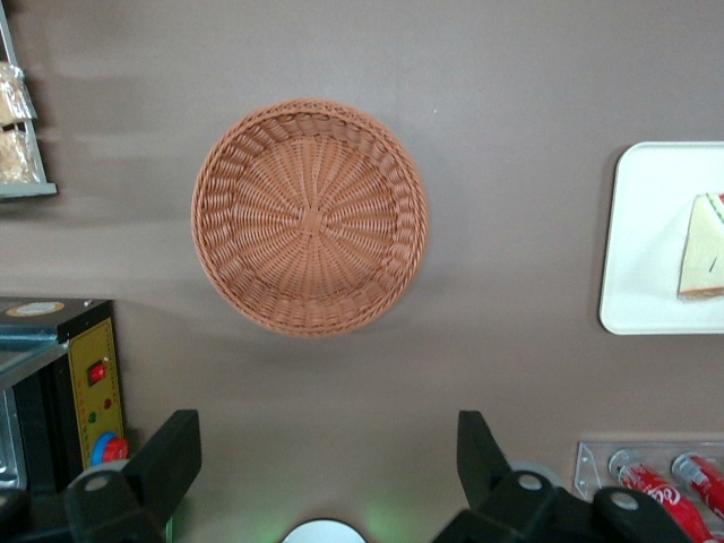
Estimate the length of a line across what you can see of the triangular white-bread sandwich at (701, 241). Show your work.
True size ≈ 13.9 cm
Edge pixels: (701, 195), (701, 298)
Apparent size = 298 - 195 = 103 px
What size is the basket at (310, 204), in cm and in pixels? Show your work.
True size ≈ 29.4 cm
Edge pixels: (309, 98), (309, 336)
Apparent size = 336 - 98 = 238 px
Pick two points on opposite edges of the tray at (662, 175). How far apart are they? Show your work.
True size ≈ 26.6 cm
Edge pixels: (661, 143), (661, 333)
Apparent size = 333 - 143 = 190 px
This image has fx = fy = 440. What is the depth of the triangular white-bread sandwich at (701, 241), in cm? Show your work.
Depth = focal length × true size / apparent size = 440 × 13.9 / 103 = 59.4 cm
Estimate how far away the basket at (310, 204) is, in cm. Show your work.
Depth = focal length × true size / apparent size = 440 × 29.4 / 238 = 54.4 cm
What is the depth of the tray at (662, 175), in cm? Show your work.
Depth = focal length × true size / apparent size = 440 × 26.6 / 190 = 61.6 cm
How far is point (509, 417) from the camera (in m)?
0.664
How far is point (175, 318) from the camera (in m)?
0.626
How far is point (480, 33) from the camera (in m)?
0.544
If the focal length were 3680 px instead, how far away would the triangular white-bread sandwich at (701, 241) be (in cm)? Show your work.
Depth = focal length × true size / apparent size = 3680 × 13.9 / 103 = 496.6 cm
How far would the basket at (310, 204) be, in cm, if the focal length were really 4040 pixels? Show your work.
Depth = focal length × true size / apparent size = 4040 × 29.4 / 238 = 499.1 cm
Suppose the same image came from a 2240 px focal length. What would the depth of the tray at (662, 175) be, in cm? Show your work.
Depth = focal length × true size / apparent size = 2240 × 26.6 / 190 = 313.6 cm
